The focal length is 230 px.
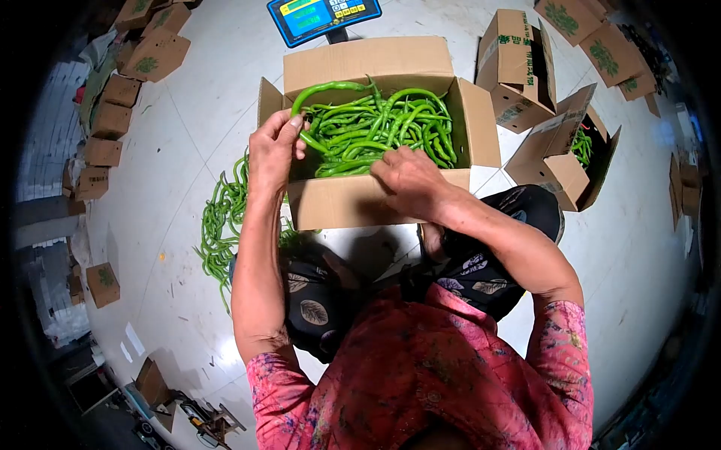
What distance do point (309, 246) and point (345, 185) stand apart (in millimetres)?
375

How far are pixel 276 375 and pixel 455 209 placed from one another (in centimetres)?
30.9

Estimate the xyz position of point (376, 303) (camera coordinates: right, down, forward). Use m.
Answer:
(0.019, 0.158, 0.461)

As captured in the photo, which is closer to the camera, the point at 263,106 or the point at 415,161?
the point at 415,161

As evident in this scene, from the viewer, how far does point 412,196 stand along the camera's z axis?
29.1cm

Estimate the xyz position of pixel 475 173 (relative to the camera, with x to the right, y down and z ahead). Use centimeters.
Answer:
(37.1, -18.6, 72.2)

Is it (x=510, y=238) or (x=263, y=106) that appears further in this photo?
(x=263, y=106)

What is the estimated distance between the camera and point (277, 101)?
14.56 inches

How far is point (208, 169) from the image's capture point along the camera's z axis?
76.4 centimetres

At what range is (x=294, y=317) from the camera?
1.207 feet

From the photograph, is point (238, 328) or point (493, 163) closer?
point (238, 328)

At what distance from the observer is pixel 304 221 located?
440 mm

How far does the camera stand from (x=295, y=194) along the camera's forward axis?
1.375ft

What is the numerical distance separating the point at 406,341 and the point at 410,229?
450 millimetres

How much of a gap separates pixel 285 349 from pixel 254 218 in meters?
0.199

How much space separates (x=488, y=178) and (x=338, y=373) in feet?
2.353

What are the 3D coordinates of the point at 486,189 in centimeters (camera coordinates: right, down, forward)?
(39.3, -12.4, 68.6)

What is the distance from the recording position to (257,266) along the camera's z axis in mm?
278

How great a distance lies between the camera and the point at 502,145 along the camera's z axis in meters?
0.667

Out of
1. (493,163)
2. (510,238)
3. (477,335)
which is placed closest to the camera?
(510,238)

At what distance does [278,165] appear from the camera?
257 mm

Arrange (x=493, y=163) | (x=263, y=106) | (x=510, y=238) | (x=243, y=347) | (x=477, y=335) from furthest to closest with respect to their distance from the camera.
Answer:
(x=493, y=163)
(x=263, y=106)
(x=477, y=335)
(x=243, y=347)
(x=510, y=238)

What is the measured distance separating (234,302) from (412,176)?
11.75 inches
